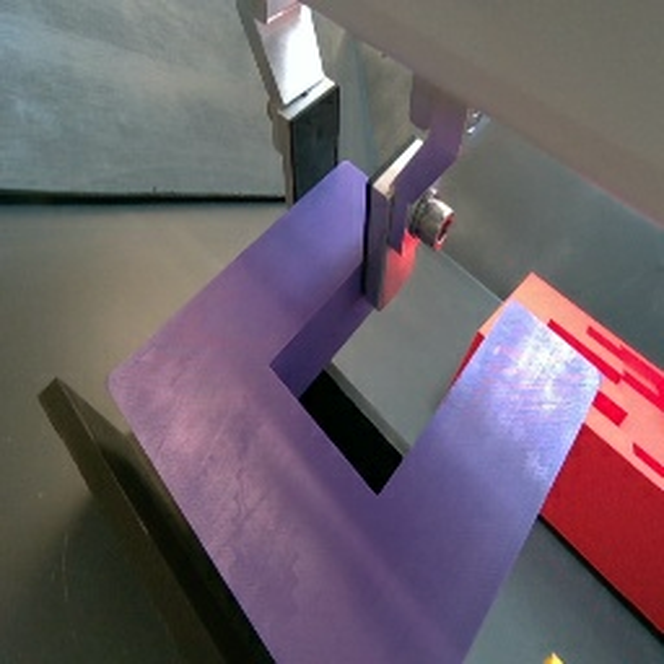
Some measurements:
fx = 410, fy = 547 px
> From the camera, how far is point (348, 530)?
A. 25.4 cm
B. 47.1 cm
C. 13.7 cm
C
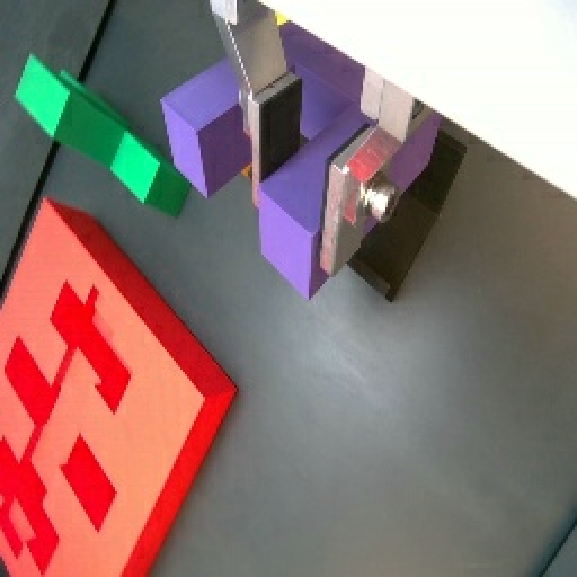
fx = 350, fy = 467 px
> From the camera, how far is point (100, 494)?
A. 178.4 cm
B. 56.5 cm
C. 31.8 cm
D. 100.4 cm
C
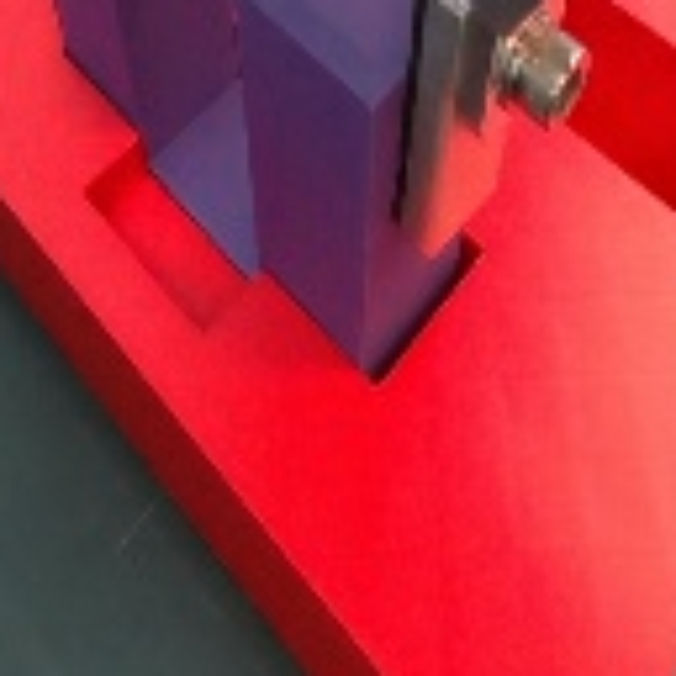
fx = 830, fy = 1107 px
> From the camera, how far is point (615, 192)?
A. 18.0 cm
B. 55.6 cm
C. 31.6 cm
A
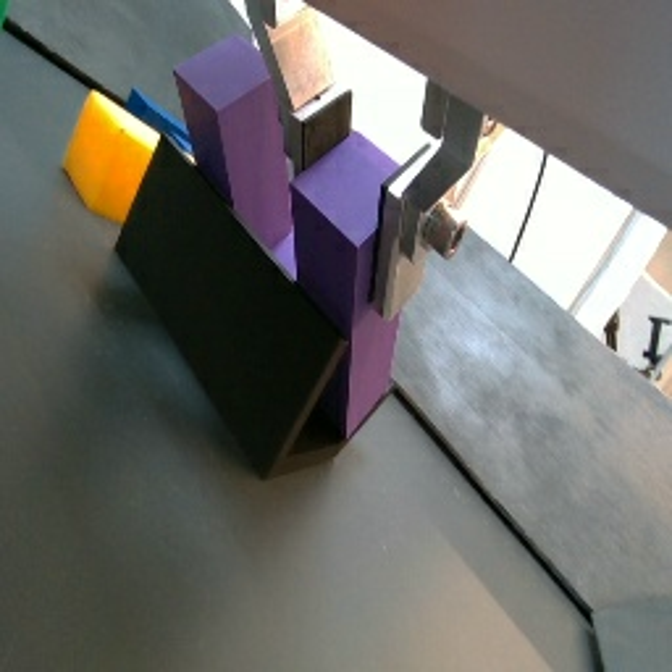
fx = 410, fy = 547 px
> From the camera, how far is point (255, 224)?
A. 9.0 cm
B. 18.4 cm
B
